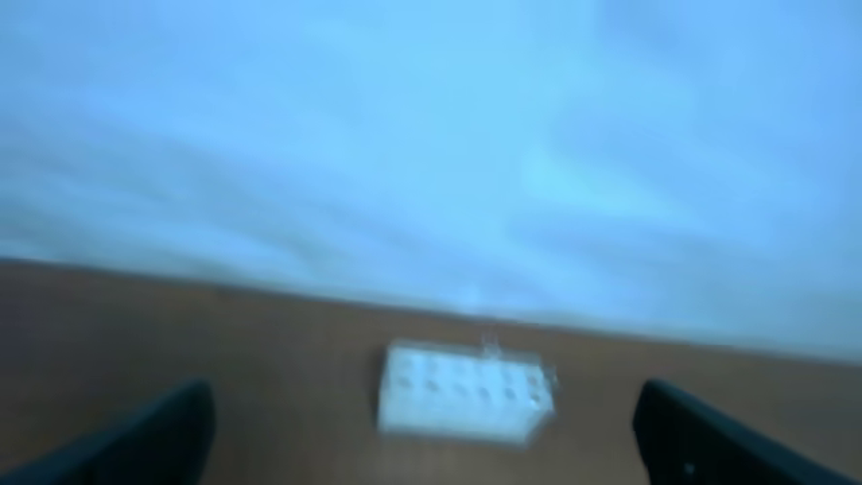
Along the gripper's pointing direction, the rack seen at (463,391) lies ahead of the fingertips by 27.0 cm.
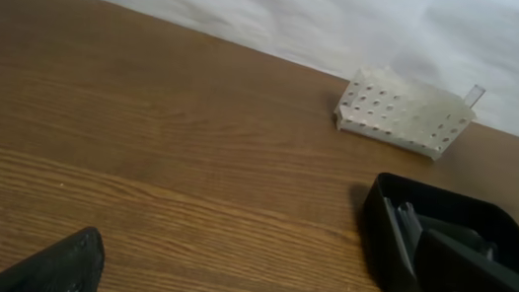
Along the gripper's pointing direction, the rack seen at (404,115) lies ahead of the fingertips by 36.6 cm.
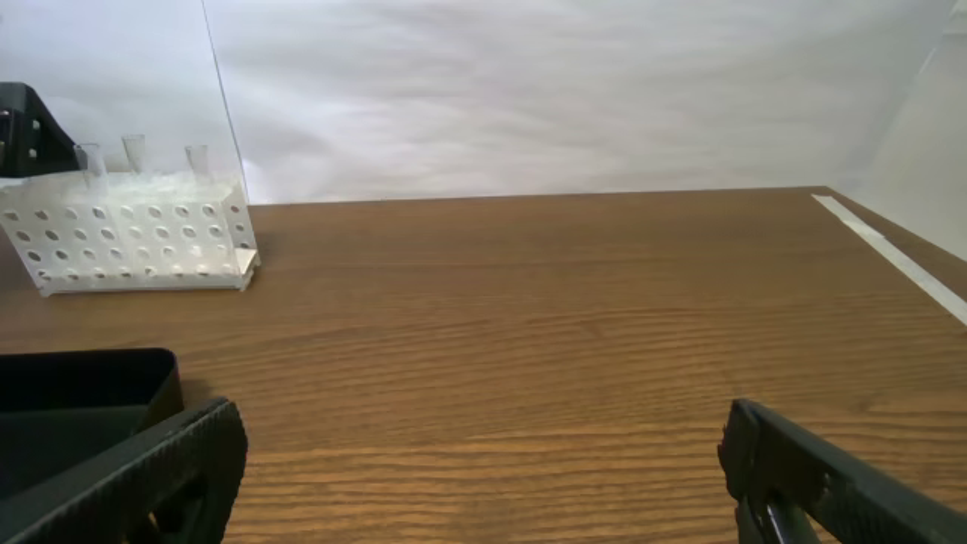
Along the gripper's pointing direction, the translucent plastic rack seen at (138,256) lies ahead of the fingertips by 27.2 cm.
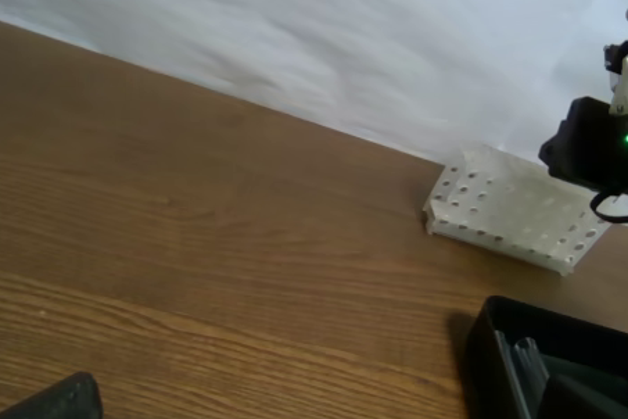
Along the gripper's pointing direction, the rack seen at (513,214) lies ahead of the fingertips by 36.6 cm.
